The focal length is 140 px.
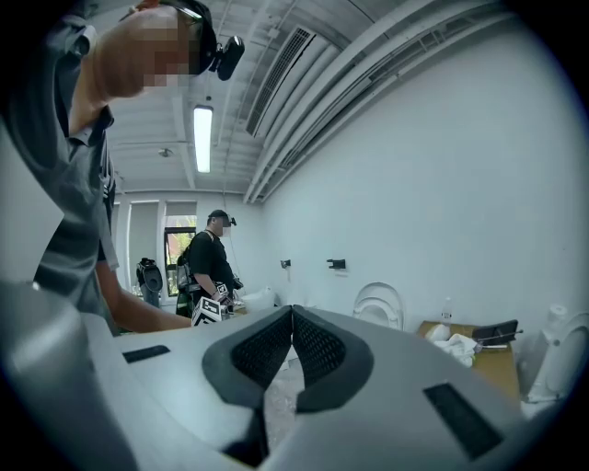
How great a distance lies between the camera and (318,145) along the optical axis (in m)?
1.530

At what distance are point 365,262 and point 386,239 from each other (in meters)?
0.268

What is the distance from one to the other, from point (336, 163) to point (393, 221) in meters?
0.846

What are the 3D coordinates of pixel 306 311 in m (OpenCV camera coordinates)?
(0.010, 0.058, 0.101)

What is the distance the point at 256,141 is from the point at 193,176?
4.470 feet

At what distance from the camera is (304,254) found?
1.873 meters

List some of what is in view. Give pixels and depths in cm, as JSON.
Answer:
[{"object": "seat", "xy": [379, 304], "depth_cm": 75.5}]

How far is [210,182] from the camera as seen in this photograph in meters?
2.498

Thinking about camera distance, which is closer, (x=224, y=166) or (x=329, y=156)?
(x=329, y=156)

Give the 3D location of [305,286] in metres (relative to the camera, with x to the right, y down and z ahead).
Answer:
(0.153, 0.690, 1.876)

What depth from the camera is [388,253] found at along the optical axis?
3.048 feet

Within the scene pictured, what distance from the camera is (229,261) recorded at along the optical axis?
271.4 cm

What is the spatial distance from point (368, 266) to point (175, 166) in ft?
10.198

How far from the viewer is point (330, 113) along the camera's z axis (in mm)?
1158

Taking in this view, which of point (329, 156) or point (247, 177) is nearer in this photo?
point (329, 156)

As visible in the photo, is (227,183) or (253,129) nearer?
(253,129)

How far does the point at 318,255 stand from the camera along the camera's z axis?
162.5cm

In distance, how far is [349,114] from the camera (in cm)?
101.9
